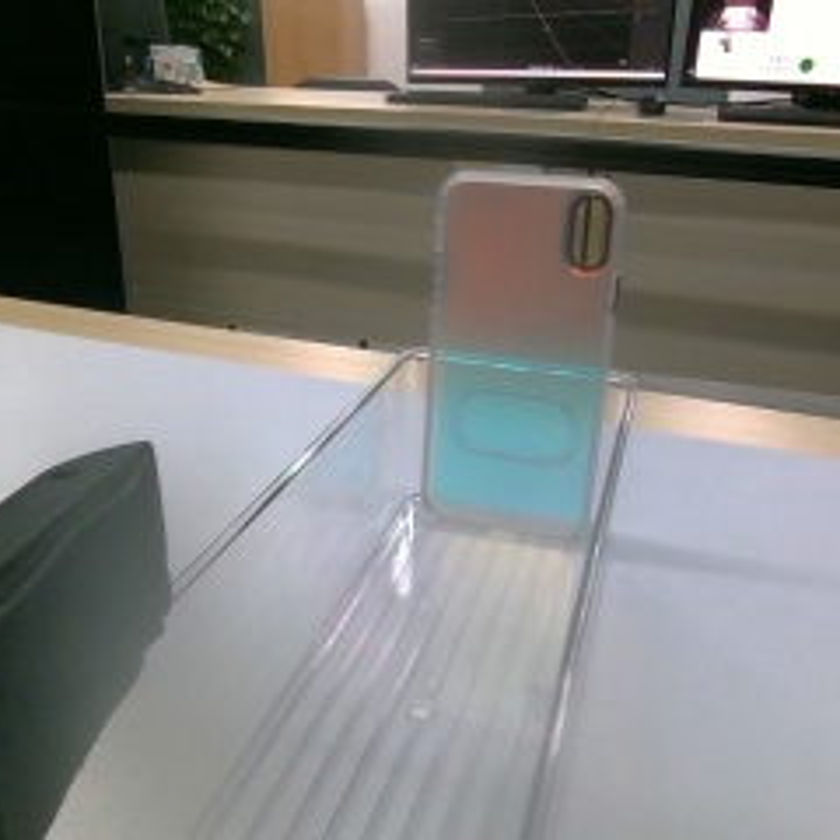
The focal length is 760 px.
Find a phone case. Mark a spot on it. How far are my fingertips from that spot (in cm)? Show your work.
Where the fingertips would meet: at (520, 463), depth ≈ 11.2 cm
Phone case: at (526, 225), depth ≈ 29.7 cm
Ahead = object depth − fingertip depth = 29.7 − 11.2 = 18.5 cm
Right of the fingertips ≈ 1.7 cm
Down from the fingertips ≈ -8.2 cm
Total distance = √(ahead² + right² + down²) = √(18.5² + 1.7² + (-8.2)²) = 20.3 cm
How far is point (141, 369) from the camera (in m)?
0.48
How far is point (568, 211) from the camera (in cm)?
29.1
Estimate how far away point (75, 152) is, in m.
1.31
